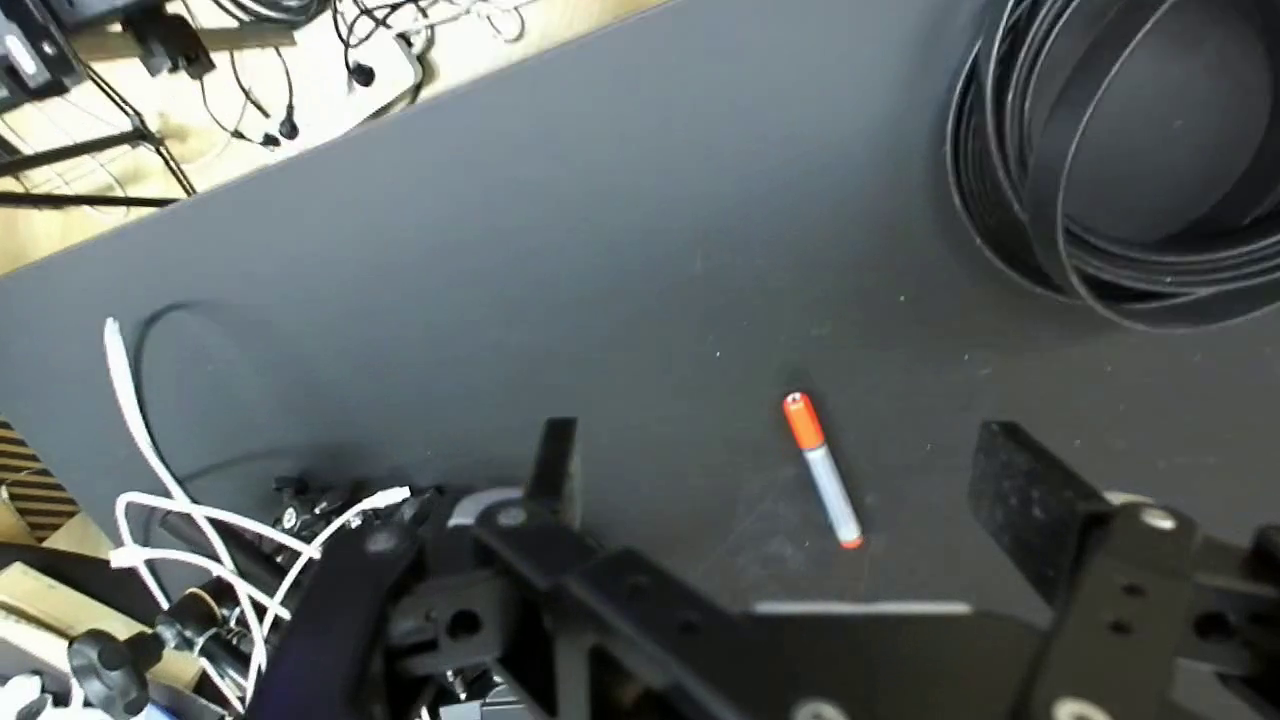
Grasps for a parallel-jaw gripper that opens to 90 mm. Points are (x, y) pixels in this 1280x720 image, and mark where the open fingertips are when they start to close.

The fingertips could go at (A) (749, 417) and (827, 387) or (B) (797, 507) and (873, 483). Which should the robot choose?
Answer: B

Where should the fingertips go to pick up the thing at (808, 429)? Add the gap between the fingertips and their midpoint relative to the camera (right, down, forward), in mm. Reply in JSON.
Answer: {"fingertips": [[800, 475], [850, 461]], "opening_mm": 36, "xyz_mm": [128, 74, 521]}

